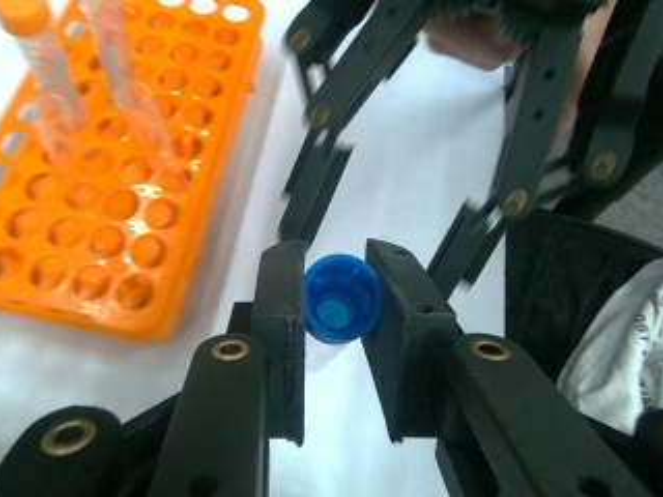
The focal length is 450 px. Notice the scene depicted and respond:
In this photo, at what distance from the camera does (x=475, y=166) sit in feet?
1.126

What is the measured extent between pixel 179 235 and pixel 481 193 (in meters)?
0.218

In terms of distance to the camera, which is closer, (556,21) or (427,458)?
(556,21)

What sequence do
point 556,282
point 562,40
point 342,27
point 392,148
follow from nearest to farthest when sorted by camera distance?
point 562,40 < point 342,27 < point 392,148 < point 556,282

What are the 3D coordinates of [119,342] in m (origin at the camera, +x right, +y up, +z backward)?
(-0.123, -0.055, -0.250)

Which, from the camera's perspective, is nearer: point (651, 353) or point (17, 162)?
point (17, 162)

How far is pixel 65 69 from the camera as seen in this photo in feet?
0.675

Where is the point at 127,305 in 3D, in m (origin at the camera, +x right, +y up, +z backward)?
(-0.101, -0.028, -0.215)

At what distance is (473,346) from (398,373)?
0.046 ft

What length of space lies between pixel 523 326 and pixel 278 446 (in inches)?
10.59

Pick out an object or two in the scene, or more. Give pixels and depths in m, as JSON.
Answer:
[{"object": "blue screw cap", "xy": [344, 301], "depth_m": 0.100}]

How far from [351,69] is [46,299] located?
0.177 meters

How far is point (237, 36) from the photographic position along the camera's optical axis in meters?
0.294

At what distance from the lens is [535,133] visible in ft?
0.411

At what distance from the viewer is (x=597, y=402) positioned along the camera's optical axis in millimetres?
361

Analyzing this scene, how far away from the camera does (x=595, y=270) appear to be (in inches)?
17.13

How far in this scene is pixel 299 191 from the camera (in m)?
0.144

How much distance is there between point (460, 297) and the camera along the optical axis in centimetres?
30.0
